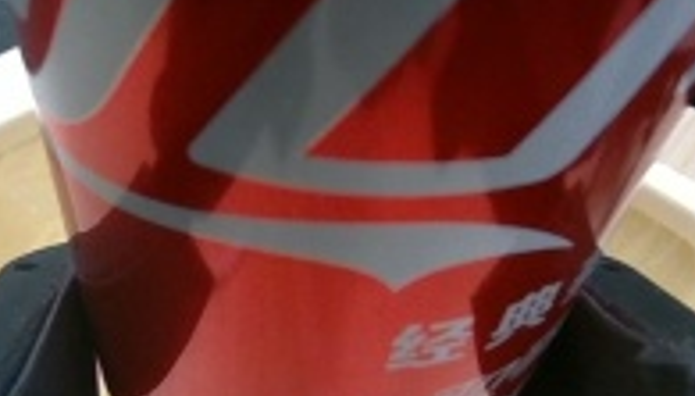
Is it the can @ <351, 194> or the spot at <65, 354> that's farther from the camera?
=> It's the spot at <65, 354>.
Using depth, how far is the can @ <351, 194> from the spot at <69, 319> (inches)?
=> Close to 1.8 in.
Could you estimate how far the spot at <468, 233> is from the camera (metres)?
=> Estimated at 0.059 m.
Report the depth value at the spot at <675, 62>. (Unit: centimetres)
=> 5.5 cm, roughly.
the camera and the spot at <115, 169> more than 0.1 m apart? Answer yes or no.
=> no
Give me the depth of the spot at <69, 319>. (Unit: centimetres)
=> Estimated at 8.4 cm.
